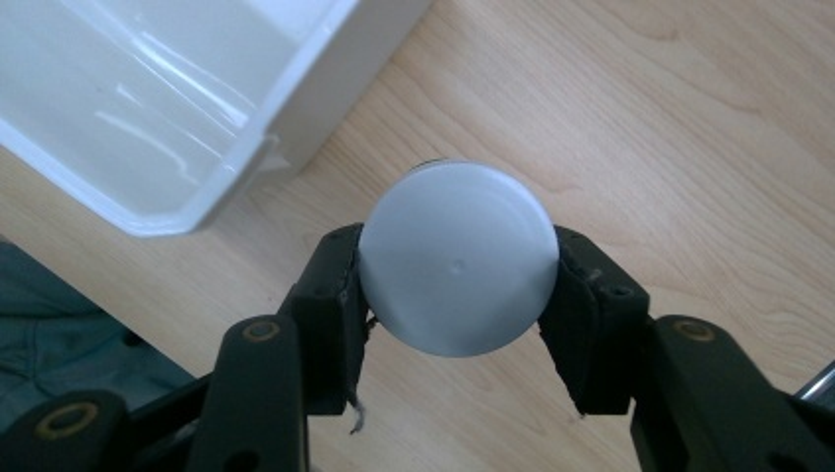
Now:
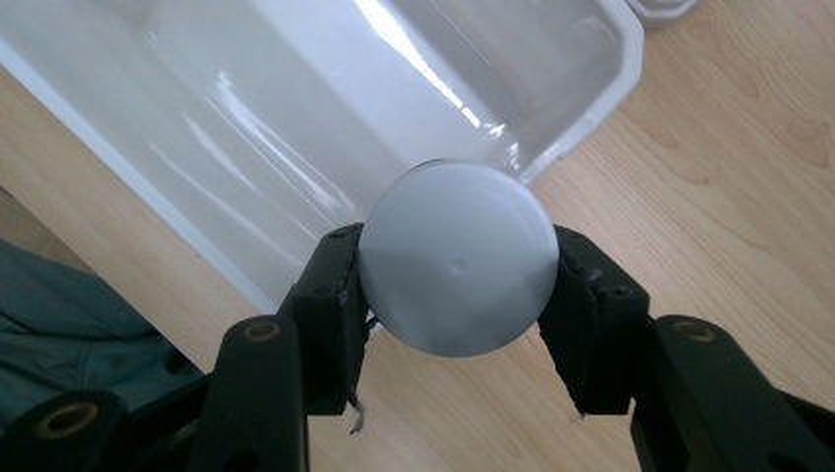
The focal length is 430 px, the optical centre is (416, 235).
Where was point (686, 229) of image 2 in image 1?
[655, 97]
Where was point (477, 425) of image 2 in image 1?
[436, 357]
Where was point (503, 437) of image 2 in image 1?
[467, 368]
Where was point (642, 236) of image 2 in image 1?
[604, 113]
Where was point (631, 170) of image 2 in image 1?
[581, 31]
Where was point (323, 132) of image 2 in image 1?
[214, 29]
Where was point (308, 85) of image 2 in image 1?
out of view
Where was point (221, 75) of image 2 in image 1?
out of view
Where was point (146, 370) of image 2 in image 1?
[104, 346]
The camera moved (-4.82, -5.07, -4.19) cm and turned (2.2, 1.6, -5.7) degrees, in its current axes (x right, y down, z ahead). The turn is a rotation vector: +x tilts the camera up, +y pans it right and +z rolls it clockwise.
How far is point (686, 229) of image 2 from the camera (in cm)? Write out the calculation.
In image 1: (655, 97)
Lens distortion: small
Corrected for the turn = (655, 97) rotated by (-2.2, -1.6, 5.7) degrees = (648, 140)
Parallax in y = 140 - 229 = -89 px
Pixels from centre = 140 - 235 = -95 px
Depth = (focal length * move down - pixels from centre * move ahead) / parallax = (430 * (-5.07) - (-95) * (-4.19)) / (-89) = (-2180.1 - 398.05) / (-89) = -2578.15 / (-89) = 29.0 cm
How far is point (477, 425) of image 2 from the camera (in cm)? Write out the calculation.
In image 1: (436, 357)
Lens distortion: small
Corrected for the turn = (436, 357) rotated by (-2.2, -1.6, 5.7) degrees = (411, 376)
Parallax in x = 411 - 477 = -66 px
Pixels from centre = 411 - 416 = -5 px
Depth = (focal length * move right - pixels from centre * move ahead) / parallax = (430 * (-4.82) - (-5) * (-4.19)) / (-66) = (-2072.6 - 20.95) / (-66) = -2093.55 / (-66) = 31.7 cm
